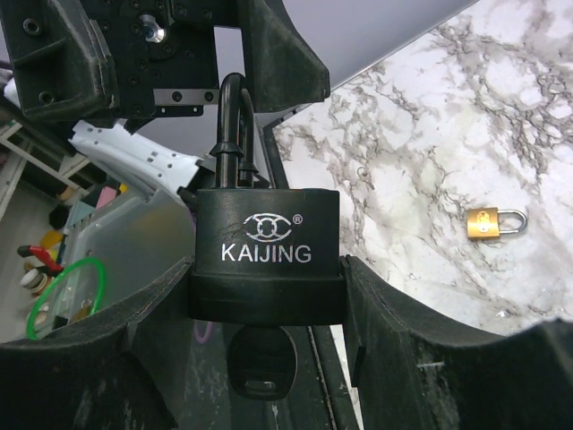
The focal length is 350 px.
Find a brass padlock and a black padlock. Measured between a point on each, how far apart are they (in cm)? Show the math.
Brass padlock: at (482, 219), depth ≈ 38.8 cm
Black padlock: at (265, 270), depth ≈ 12.0 cm
Offset across the image ≈ 22.3 cm
Depth offset = 38.8 - 12.0 = 26.8 cm
Total distance = sqrt(offset across the image^2 + depth offset^2) = sqrt(22.3^2 + 26.8^2) = 34.9 cm
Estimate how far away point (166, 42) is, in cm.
19.8
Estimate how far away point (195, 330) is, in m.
0.120
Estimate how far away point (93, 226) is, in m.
0.868
